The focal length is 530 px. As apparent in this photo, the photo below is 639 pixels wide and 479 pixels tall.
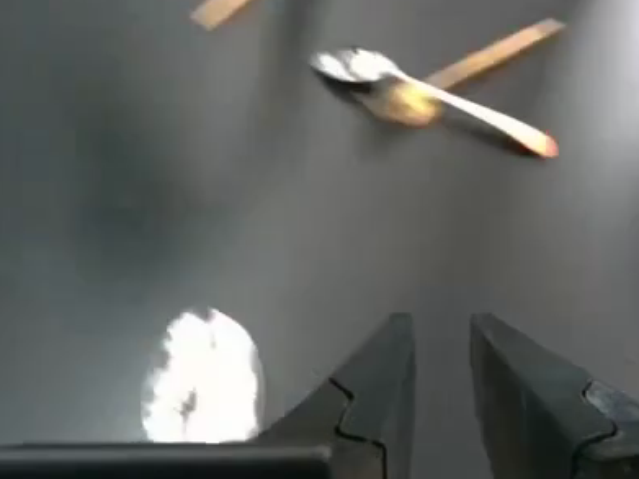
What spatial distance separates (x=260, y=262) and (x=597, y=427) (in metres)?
0.230

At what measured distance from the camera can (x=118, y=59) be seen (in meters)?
0.350

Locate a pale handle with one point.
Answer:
(494, 54)

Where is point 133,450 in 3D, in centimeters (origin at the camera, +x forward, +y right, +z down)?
(3.8, -1.2, 1.4)

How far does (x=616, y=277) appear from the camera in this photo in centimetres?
29.1

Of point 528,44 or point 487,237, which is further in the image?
point 528,44

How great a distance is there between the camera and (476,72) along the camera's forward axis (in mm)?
375

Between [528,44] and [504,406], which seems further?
[528,44]

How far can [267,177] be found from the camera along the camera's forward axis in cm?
30.8

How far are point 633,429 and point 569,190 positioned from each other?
30.0 cm

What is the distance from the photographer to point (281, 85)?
0.350 metres

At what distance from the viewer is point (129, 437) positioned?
23.0cm

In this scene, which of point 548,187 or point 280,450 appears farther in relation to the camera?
point 548,187

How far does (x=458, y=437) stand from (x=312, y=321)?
3.46 inches

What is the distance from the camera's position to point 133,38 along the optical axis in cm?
36.1

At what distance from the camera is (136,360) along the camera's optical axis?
248 mm

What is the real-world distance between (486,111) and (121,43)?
0.239 m

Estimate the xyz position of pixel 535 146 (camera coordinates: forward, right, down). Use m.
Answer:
(0.334, 0.142, -0.062)
